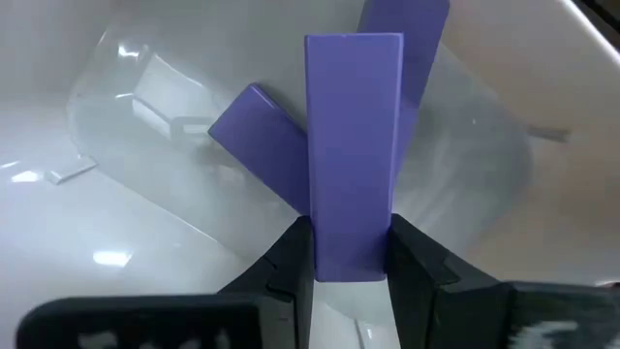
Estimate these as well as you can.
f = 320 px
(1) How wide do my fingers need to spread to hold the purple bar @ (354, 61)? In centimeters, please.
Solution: 2.3 centimeters
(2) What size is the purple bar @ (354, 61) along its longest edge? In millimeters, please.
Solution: 70 millimeters
